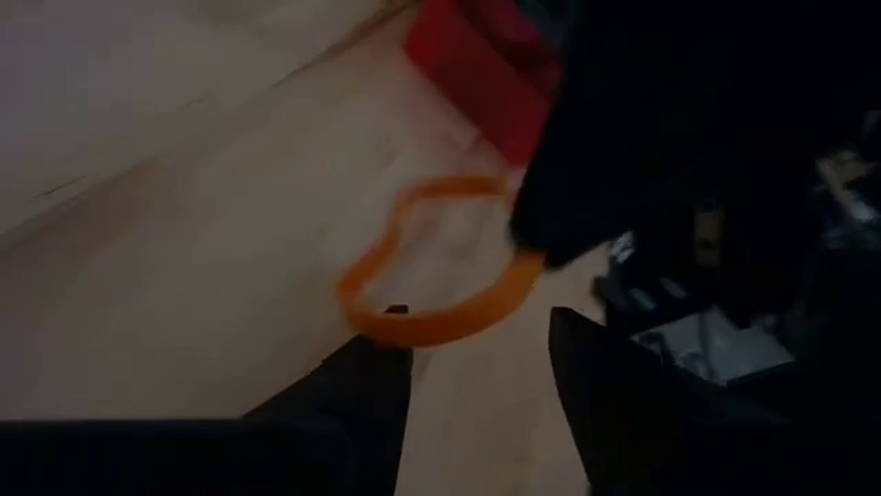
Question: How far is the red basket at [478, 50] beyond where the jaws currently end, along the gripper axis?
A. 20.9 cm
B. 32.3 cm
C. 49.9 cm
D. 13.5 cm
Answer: B

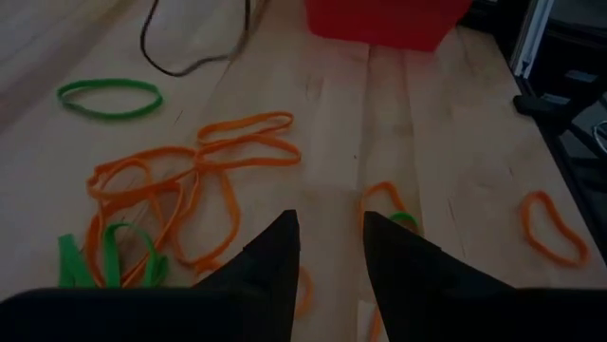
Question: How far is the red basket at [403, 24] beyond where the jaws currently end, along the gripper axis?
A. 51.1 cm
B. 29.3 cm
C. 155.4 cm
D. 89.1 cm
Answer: B

